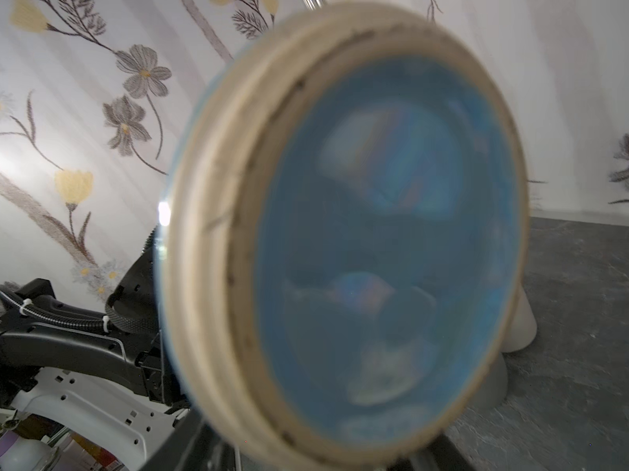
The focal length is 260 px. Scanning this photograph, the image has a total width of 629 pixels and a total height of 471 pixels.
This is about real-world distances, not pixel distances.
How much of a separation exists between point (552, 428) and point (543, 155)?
42.7cm

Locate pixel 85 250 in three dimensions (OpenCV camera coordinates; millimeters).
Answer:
(-532, 31, 603)

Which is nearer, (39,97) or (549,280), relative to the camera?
(549,280)

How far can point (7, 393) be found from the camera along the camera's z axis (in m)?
0.297

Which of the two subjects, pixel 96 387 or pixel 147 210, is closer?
pixel 96 387

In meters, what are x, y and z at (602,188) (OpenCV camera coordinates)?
(0.486, -0.075, 0.462)

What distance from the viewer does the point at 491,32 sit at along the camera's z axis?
0.447 m

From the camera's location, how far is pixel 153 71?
1.947 ft

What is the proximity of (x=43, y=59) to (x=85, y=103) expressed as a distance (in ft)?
0.324

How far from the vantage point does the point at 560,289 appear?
0.407 meters

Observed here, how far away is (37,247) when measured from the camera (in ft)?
1.869

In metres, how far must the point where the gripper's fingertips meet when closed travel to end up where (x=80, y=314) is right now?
0.328

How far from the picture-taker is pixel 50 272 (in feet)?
1.919

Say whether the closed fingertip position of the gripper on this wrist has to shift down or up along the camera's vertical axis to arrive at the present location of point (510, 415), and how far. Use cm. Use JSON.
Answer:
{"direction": "down", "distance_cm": 15.4}

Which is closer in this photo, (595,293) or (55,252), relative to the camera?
(595,293)

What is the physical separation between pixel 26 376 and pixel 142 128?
0.495 meters

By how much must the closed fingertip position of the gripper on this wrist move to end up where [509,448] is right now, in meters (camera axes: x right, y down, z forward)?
(0.220, 0.174, 0.215)

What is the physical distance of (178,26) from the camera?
1.955 ft

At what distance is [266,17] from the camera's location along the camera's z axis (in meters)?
0.658

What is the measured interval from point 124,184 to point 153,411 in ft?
1.543

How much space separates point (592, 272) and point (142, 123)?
88.3 centimetres

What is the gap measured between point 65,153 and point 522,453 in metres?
0.901

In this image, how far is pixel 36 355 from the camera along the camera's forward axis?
0.902 feet

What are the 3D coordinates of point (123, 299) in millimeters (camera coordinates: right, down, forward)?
(-175, 54, 239)

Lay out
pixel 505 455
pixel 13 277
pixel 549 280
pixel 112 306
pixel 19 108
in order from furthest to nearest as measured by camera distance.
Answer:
1. pixel 13 277
2. pixel 19 108
3. pixel 549 280
4. pixel 505 455
5. pixel 112 306

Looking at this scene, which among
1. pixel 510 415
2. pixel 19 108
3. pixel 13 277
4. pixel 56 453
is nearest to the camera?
pixel 510 415

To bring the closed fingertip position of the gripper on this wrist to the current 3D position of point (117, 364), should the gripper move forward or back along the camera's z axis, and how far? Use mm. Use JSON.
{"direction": "forward", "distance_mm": 172}
